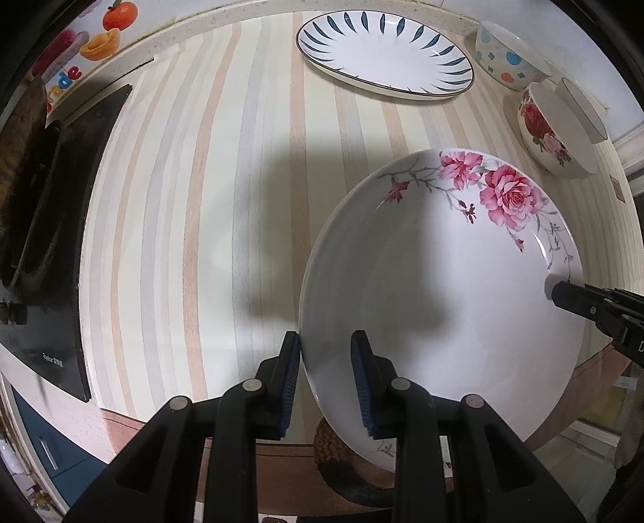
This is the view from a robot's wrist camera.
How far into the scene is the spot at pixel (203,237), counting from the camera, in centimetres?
15.7 centimetres.
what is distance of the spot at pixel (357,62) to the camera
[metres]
0.176 metres.
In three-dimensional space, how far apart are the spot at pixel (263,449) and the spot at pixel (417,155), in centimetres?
21.5 centimetres.
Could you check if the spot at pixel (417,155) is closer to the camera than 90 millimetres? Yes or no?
No.
